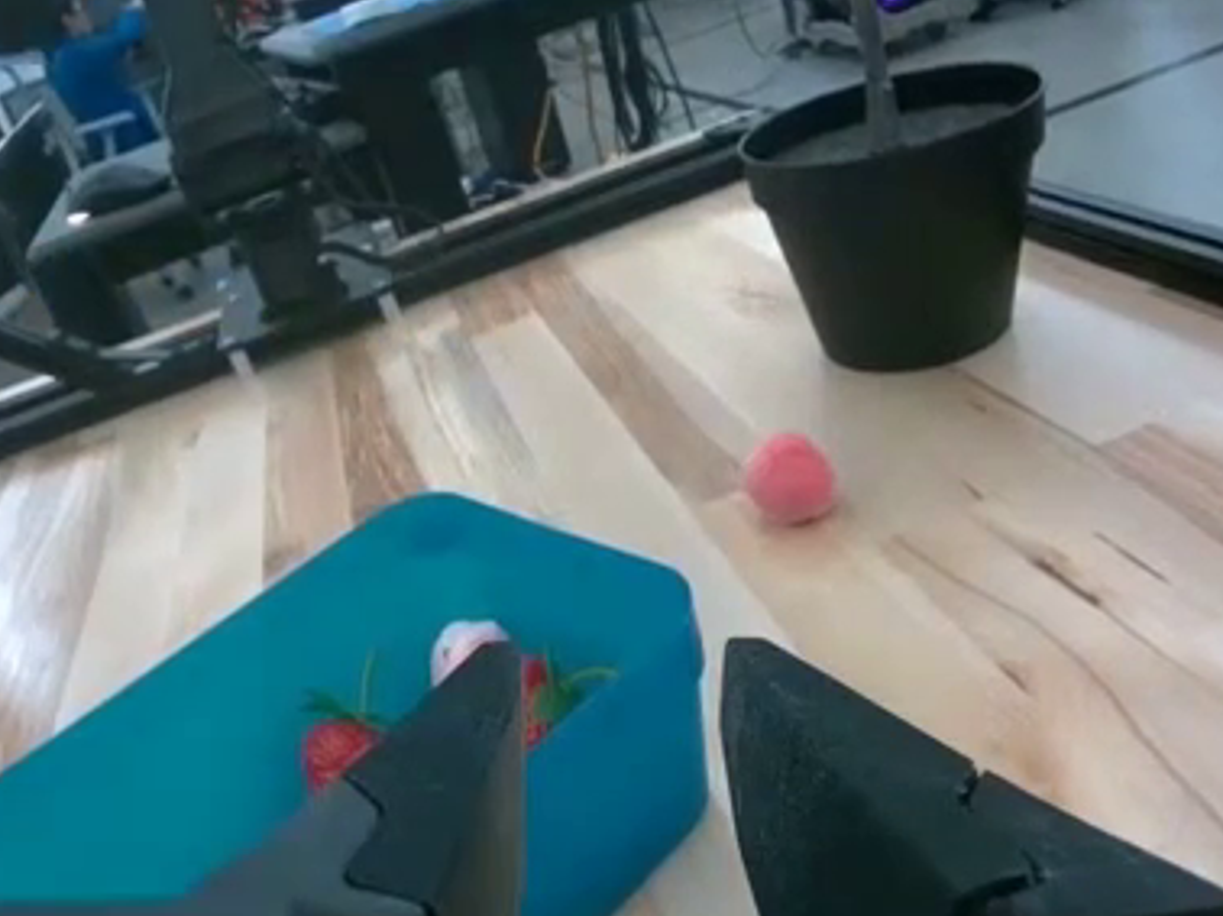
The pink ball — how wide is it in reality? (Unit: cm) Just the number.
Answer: 3.1
